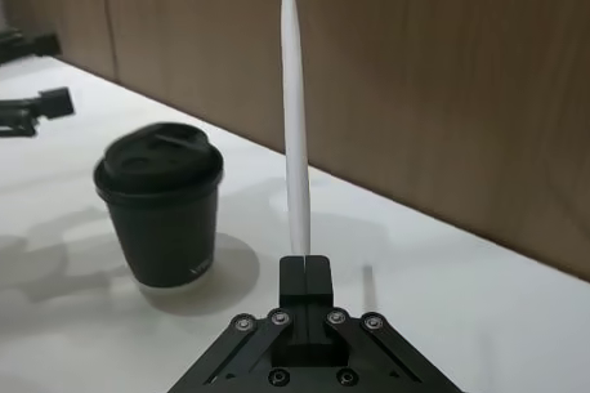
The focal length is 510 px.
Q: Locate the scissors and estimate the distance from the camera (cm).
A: This photo doesn't show any scissors.
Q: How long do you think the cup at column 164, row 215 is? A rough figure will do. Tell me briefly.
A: I'd put the cup at column 164, row 215 at 11 centimetres.
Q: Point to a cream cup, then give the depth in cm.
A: I can't spot any cream cup.
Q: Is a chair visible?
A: no
